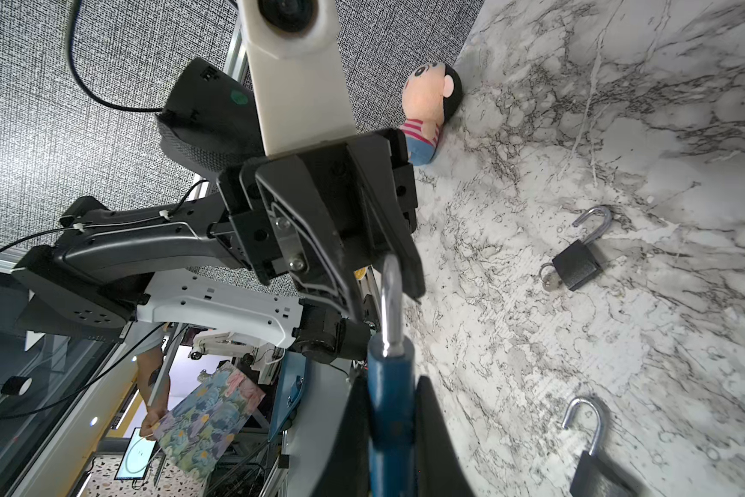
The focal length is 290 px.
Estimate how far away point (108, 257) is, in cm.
28.4
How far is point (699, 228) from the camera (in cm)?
18.6
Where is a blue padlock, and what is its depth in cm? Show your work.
Location: (391, 410)
Opposite edges: (367, 376), (414, 375)
Span in the image = √((414 − 367)² + (376 − 375)²) = 47 px
Physical span ≈ 1.3 cm
Distance = focal length × physical span ÷ span in the image = 290 × 1.3 ÷ 47 = 8.0 cm
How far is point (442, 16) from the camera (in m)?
0.63
